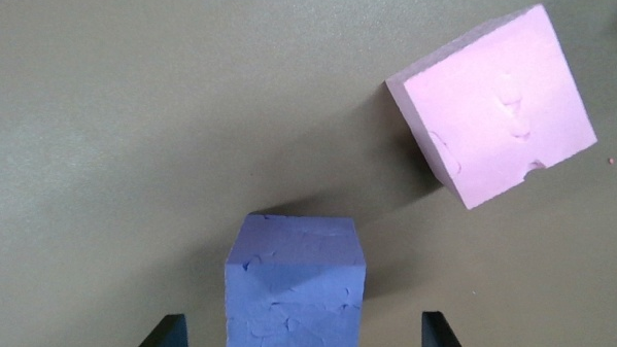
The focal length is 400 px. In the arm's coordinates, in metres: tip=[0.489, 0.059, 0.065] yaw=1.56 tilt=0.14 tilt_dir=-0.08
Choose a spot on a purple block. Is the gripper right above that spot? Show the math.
Purple block: pixel (294, 295)
Where the gripper would land: (307, 299)
Gap right in the image ≈ -0.006 m
Gap up in the image ≈ 0.002 m
Image right, in the arm's axes = (cos(yaw), sin(yaw)) = (cos(1.56), sin(1.56)) = (0.011, 1.000)
Image up, in the arm's axes = (-sin(yaw), cos(yaw)) = (-1.000, 0.011)
Move = gap right × image right + gap up × image up = -0.006 × (0.011, 1.000) + 0.002 × (-1.000, 0.011) = (-0.002, -0.006) m
Goal = tip + move = (0.489, 0.059) + (-0.002, -0.006) = (0.487, 0.053) m
Length of the move = √((-0.002)² + (-0.006)²) = 0.006 m
Lined up (within 0.02 m)? 0.006 < 0.02, so yes
